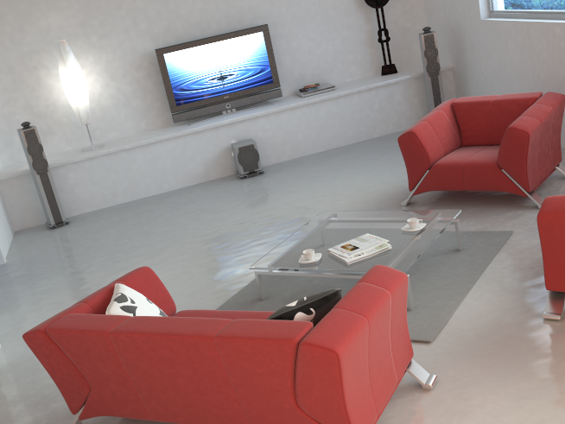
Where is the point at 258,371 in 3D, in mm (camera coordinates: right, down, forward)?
(-104, 700, 3332)

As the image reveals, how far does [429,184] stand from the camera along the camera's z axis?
21.3 feet

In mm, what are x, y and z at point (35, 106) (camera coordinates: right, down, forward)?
(-2868, -1222, 9024)

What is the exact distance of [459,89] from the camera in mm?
9413

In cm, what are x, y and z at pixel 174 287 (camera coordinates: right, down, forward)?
(-86, 60, 604)

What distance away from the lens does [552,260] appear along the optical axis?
4314 mm

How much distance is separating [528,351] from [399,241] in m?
1.34

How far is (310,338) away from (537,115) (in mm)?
3755

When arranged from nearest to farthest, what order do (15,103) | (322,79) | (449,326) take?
(449,326), (15,103), (322,79)

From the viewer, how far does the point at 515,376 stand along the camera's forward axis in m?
3.88

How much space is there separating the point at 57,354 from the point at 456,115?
4.34m

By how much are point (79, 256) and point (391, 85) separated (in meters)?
4.29

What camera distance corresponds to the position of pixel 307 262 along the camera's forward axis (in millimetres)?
5115

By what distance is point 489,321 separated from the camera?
4472mm

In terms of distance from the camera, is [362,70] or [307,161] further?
[362,70]

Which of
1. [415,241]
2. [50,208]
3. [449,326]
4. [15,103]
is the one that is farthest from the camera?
[15,103]

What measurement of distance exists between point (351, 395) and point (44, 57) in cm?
690

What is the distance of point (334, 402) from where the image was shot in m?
3.24

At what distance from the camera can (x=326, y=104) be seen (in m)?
9.20

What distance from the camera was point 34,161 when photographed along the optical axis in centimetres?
824

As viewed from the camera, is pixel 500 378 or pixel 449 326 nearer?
pixel 500 378

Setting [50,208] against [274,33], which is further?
[274,33]

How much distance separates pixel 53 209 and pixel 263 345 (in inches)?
227
